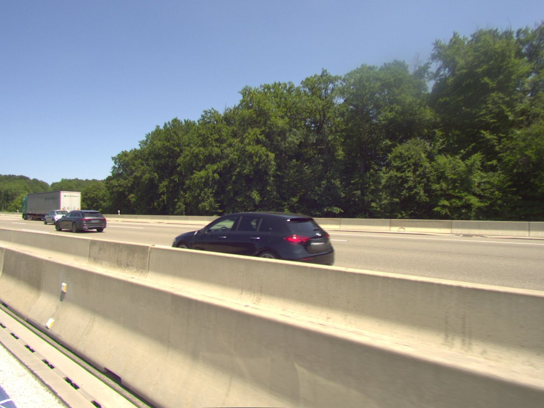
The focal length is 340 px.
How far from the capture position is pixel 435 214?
3875 centimetres

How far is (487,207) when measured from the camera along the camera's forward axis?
3579 cm

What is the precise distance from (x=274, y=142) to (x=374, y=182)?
17002 millimetres

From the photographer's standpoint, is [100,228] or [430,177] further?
[430,177]

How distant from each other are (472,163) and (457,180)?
2.13 m

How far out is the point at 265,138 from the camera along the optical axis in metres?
56.0

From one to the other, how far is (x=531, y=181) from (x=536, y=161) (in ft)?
17.9

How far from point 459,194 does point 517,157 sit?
6.00 meters

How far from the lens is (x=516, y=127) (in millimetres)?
40885

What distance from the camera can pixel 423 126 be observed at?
189 ft

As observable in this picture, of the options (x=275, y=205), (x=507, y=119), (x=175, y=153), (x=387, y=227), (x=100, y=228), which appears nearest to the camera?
(x=100, y=228)

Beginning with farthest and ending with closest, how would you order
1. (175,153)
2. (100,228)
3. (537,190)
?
(175,153) → (537,190) → (100,228)

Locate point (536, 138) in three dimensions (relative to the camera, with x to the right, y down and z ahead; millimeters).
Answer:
(25727, -6196, 35272)

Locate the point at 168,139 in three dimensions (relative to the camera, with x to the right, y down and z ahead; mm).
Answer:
(-23720, -14208, 75744)

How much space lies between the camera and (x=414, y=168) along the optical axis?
1616 inches

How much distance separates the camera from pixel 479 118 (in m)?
38.6

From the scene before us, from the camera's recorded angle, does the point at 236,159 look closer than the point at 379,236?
No

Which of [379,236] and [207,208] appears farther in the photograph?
[207,208]

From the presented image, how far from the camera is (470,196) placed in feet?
116

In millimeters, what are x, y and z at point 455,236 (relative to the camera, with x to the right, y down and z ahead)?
(10159, 1760, 19792)

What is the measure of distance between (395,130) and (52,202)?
53577mm

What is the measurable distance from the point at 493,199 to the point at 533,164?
5.41 meters

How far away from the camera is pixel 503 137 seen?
38148 millimetres
